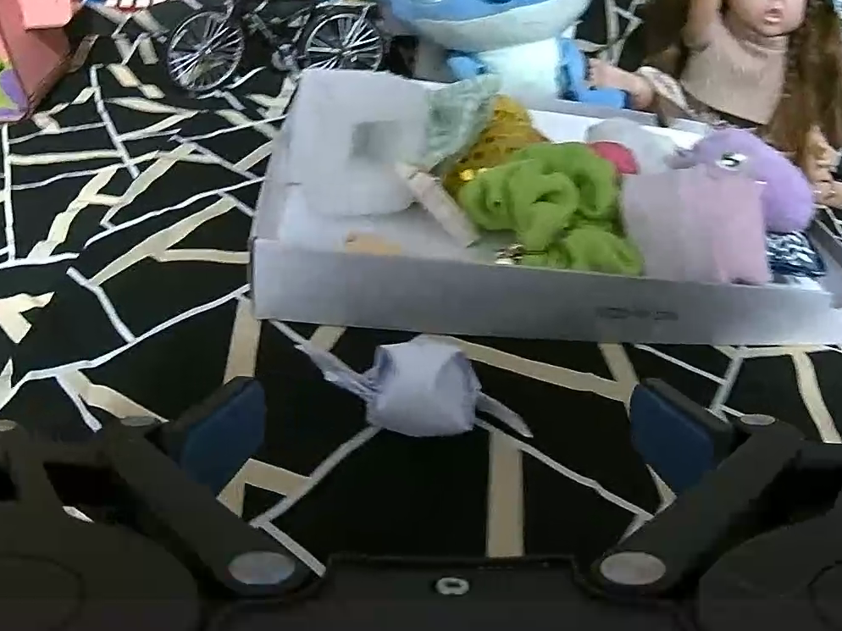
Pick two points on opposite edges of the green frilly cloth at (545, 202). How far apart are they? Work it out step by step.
Physical size ≈ 7.3 cm
Edge pixels: (459, 194), (618, 210)
Apparent size = √((618 - 459)² + (210 - 194)²) = 160 px
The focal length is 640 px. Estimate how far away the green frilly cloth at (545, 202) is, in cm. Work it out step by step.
Distance = focal length · physical size / apparent size = 640 · 7.3 / 160 = 29.2 cm
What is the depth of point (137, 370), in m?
0.195
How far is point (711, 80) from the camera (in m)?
0.486
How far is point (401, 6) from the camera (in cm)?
42.2
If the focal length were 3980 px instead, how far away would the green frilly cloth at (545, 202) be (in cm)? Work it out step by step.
Distance = focal length · physical size / apparent size = 3980 · 7.3 / 160 = 181.6 cm
